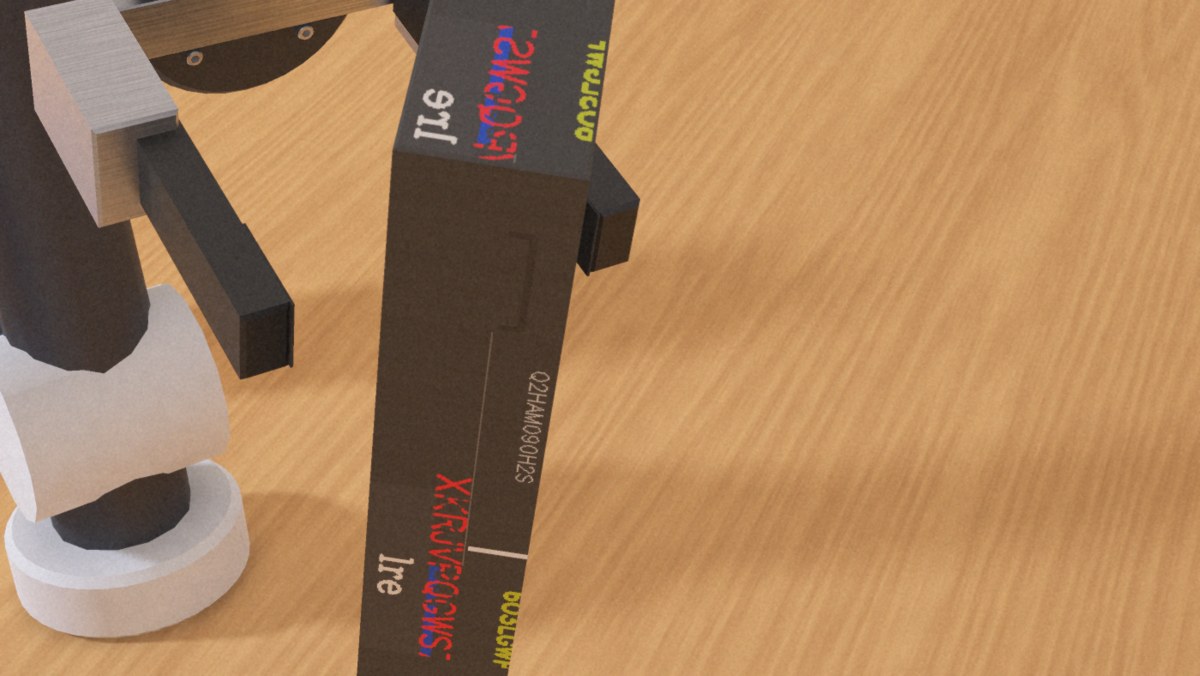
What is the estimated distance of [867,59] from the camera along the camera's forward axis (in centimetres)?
137.9

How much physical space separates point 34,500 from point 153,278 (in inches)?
13.67

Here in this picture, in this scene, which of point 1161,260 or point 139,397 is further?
point 1161,260

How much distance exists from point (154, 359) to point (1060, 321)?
0.497 meters

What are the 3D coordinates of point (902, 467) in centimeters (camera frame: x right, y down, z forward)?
(14.8, 6.4, 95.5)

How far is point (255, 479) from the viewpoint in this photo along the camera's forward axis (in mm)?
975

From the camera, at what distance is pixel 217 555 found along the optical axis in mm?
880

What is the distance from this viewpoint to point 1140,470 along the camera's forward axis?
94.3 centimetres

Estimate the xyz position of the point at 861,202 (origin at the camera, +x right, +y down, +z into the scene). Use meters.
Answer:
(0.160, -0.083, 1.194)

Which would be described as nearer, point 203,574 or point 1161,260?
point 203,574

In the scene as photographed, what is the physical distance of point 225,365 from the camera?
1070mm

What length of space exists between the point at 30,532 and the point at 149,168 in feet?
1.477

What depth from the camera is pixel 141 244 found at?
1.196 meters

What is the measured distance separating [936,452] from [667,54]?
1.723ft

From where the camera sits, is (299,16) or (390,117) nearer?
(299,16)

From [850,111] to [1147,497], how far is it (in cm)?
45.5

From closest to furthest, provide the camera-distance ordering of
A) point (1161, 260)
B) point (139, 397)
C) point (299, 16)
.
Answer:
point (299, 16), point (139, 397), point (1161, 260)

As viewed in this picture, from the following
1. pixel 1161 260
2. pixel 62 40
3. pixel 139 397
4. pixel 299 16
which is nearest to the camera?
pixel 62 40

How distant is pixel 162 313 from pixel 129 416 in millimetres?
49

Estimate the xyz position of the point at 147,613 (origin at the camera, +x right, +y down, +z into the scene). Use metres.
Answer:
(-0.201, 0.123, 0.866)

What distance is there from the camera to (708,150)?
1267 millimetres

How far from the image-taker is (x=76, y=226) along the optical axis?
80.6cm

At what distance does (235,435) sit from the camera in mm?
1010
